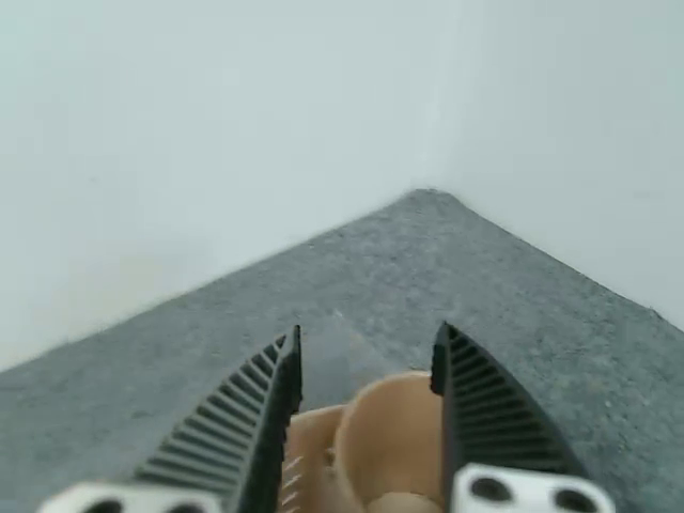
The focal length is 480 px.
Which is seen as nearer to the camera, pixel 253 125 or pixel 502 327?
pixel 253 125

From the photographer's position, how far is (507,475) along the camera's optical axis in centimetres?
7.5

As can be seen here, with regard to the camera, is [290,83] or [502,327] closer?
[290,83]

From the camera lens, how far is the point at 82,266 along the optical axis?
379 millimetres

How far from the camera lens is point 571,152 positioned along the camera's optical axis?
0.525m

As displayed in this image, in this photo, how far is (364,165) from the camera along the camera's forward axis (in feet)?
1.842

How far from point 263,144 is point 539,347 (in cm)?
31.9

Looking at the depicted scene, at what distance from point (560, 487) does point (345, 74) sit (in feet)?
1.478

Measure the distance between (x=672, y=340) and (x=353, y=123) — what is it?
39.1 centimetres

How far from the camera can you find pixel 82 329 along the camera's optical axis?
0.407 meters

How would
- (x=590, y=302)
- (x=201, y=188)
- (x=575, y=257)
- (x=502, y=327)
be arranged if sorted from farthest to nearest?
1. (x=575, y=257)
2. (x=590, y=302)
3. (x=502, y=327)
4. (x=201, y=188)

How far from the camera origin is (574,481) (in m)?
0.076

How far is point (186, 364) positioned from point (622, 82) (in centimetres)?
47.7

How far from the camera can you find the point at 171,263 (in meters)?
0.437

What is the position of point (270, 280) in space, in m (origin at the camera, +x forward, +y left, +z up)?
(0.491, 0.071, -0.024)

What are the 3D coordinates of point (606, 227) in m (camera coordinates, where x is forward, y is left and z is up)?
(0.527, -0.289, 0.032)

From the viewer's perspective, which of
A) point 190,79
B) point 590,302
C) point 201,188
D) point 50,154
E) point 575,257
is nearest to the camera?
point 50,154

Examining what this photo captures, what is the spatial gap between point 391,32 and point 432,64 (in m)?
0.089

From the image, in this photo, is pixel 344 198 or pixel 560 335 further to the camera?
pixel 344 198

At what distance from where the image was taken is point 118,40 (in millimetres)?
316

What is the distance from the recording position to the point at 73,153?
0.333 metres

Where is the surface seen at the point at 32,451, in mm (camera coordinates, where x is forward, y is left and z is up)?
(332, 211, -134)

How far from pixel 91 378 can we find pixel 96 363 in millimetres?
15
